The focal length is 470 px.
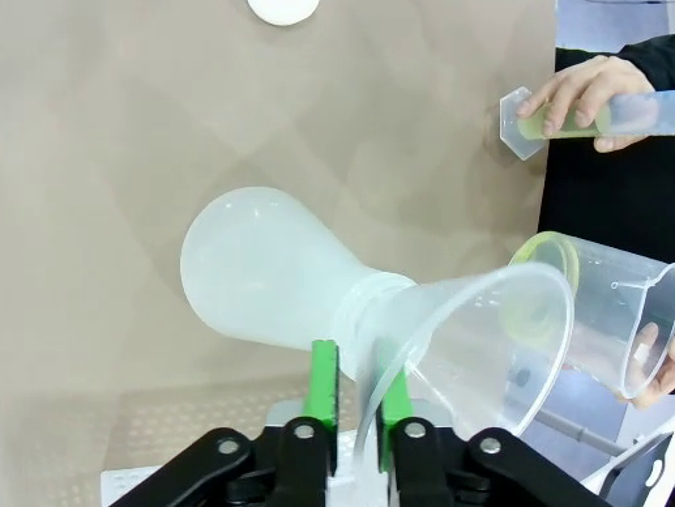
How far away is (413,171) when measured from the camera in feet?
1.302

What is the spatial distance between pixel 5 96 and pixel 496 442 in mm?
310

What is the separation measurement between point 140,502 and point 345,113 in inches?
12.66

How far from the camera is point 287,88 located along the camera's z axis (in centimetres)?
32.8

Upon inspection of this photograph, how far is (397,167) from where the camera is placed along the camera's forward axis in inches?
15.27

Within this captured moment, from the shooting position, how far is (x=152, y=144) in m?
0.286

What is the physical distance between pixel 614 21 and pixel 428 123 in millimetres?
2481

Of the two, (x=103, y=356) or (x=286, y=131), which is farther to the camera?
(x=286, y=131)

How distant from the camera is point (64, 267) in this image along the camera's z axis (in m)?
0.268

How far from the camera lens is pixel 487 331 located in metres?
0.172

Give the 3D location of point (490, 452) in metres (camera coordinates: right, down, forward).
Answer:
(0.034, 0.044, 0.095)

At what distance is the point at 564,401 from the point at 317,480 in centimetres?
283.5

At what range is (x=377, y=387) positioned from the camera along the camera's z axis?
121mm

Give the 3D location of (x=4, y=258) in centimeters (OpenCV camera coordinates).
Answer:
(-21.0, 0.3, 24.6)

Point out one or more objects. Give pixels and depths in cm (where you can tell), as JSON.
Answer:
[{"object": "tilted beaker", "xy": [620, 324]}, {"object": "funnel", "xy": [481, 339], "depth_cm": 17.3}, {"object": "flask", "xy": [266, 275]}]

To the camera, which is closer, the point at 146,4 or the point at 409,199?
the point at 146,4

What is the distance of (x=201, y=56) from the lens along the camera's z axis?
29.2 centimetres
